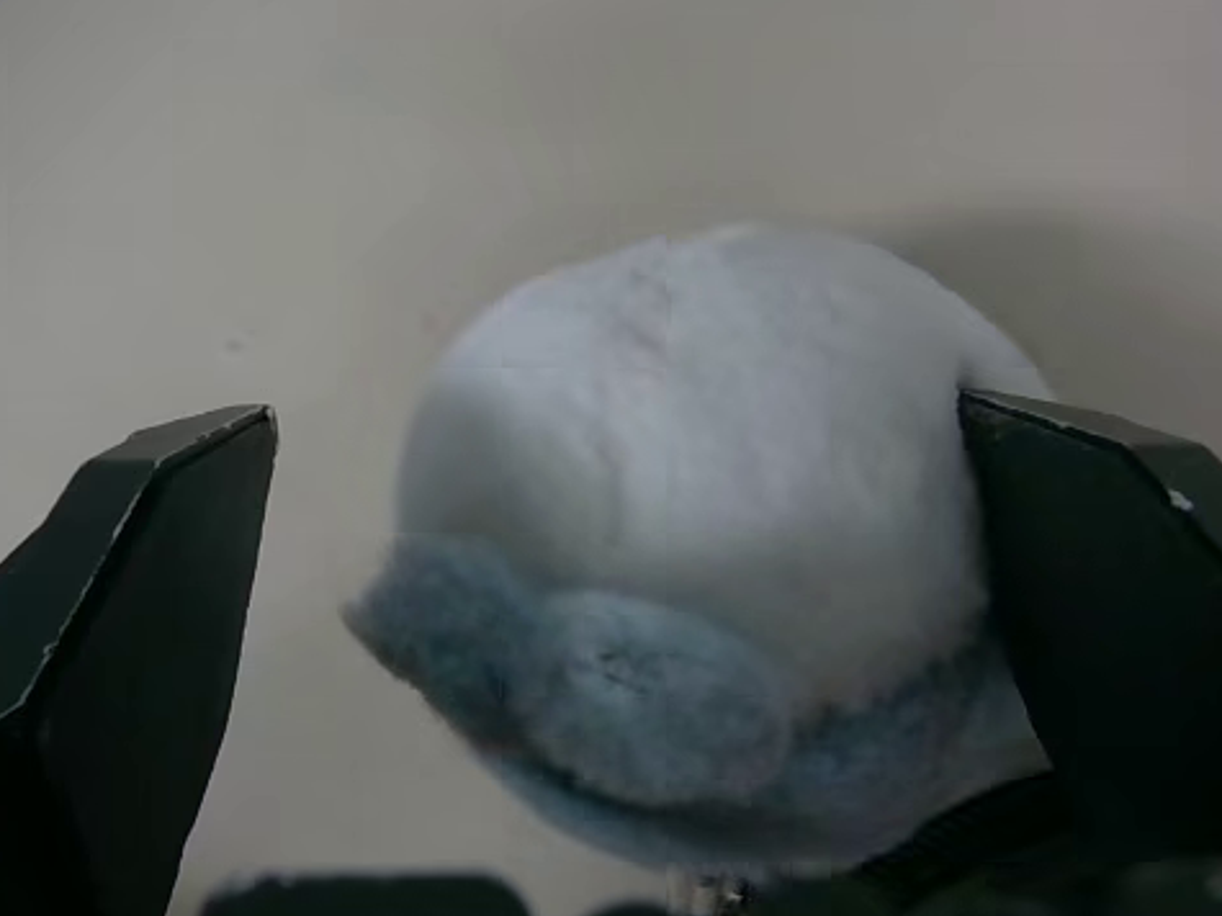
Q: Exceeds 1 inch in width: the small grey-white fluffy ball?
A: Yes
